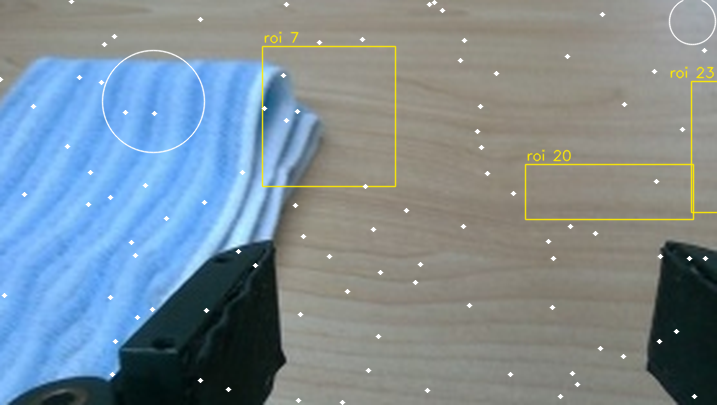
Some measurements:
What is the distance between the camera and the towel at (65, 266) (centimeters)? 18.2
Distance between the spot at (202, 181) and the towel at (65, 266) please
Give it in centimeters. 5.0
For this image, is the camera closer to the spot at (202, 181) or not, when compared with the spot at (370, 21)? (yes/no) yes
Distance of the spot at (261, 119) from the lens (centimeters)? 20.5
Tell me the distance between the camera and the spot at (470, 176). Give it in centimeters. 20.7
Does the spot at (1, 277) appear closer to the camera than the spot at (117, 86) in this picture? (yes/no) yes
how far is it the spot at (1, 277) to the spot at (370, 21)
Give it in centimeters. 19.5
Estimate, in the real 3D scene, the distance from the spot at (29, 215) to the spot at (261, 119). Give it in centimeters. 8.4
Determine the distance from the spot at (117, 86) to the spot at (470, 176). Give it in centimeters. 13.9
